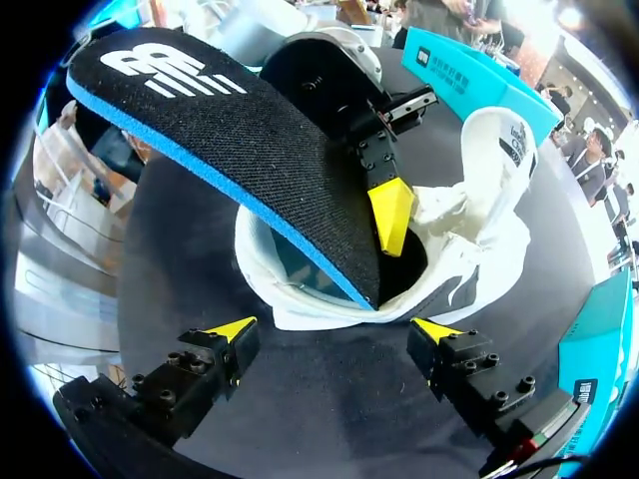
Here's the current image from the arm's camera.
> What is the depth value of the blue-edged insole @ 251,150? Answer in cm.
5.6
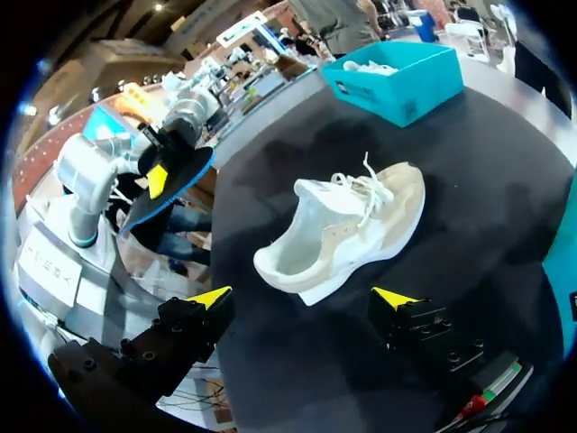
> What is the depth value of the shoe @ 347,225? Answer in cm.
21.5
